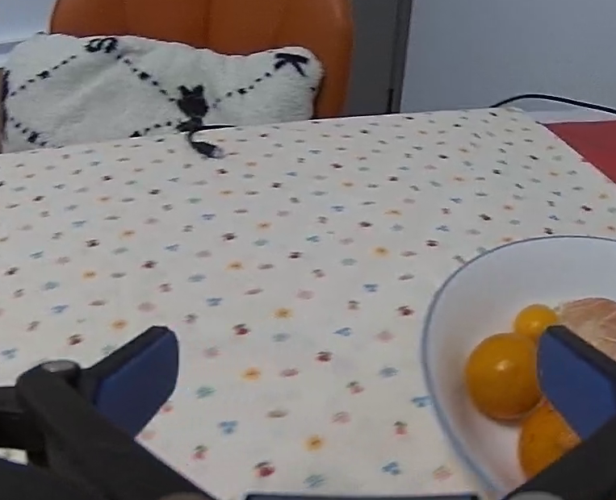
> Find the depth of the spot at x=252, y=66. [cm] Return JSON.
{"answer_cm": 80.9}
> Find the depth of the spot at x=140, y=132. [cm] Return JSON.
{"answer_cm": 78.3}
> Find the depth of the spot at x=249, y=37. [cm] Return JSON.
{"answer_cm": 88.3}
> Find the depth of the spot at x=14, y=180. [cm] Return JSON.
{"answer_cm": 43.3}
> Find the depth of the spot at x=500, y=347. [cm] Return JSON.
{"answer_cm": 24.7}
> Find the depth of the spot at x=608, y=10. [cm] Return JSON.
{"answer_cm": 98.7}
